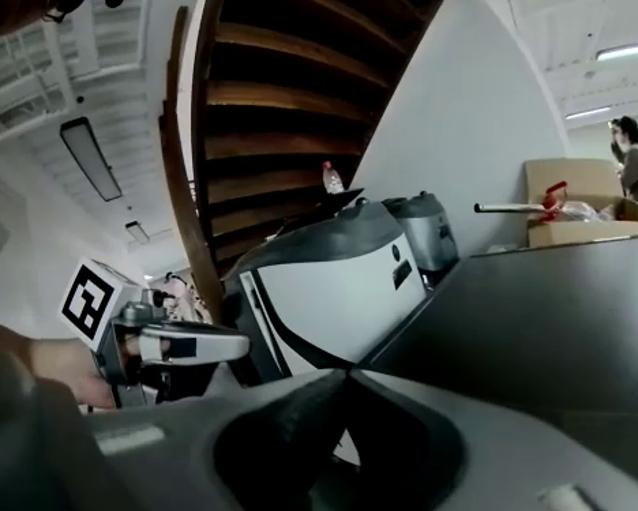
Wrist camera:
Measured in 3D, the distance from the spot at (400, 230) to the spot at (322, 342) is 0.444 meters.
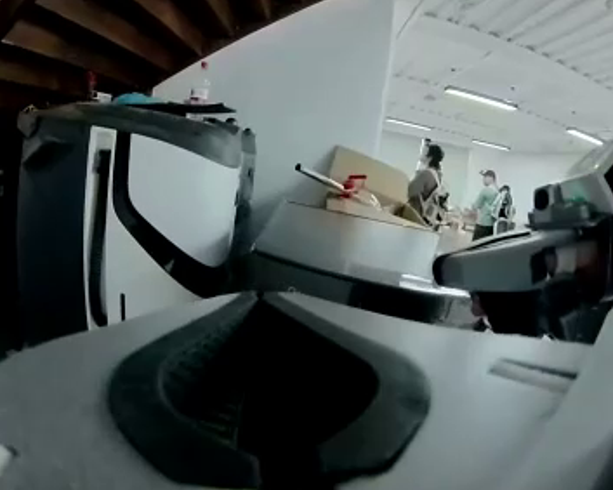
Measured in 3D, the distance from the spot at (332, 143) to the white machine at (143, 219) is 1.546 meters.
